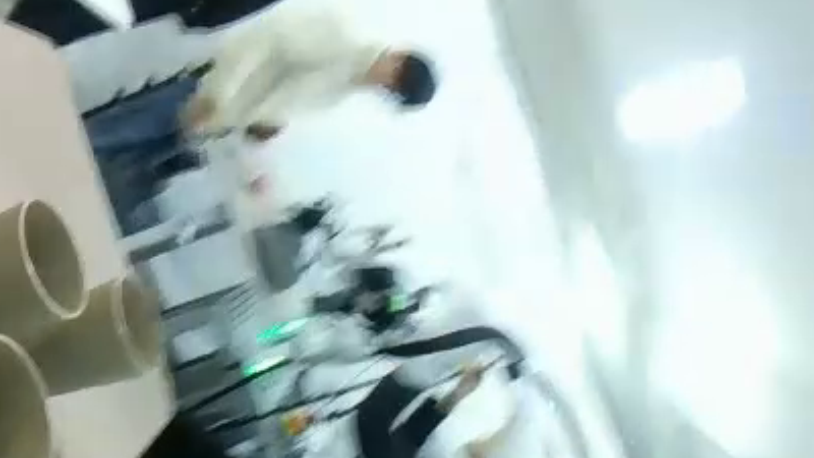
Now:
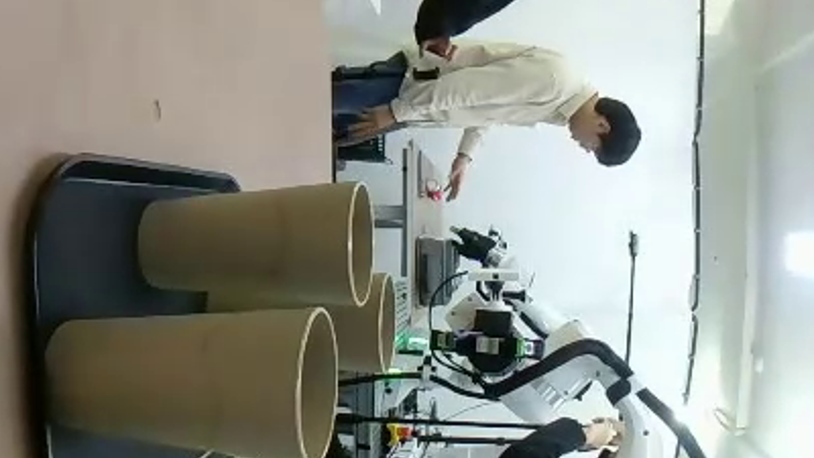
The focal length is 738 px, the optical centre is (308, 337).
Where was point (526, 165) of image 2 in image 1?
[343, 120]
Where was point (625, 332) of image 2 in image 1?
[492, 247]
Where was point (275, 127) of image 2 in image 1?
[17, 168]
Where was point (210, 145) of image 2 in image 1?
out of view
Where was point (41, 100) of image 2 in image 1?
out of view
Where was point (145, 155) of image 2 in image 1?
out of view
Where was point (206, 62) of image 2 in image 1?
out of view
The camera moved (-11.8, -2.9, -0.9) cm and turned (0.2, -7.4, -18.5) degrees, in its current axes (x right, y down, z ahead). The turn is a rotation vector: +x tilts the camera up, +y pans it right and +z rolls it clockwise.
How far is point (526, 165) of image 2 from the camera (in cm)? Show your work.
Same point in image 1: (343, 120)
Lens distortion: too large to triangulate
Estimated depth ≈ 319.1 cm
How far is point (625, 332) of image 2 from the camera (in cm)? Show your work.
Same point in image 1: (492, 247)
Lens distortion: too large to triangulate
Estimated depth ≈ 330.0 cm
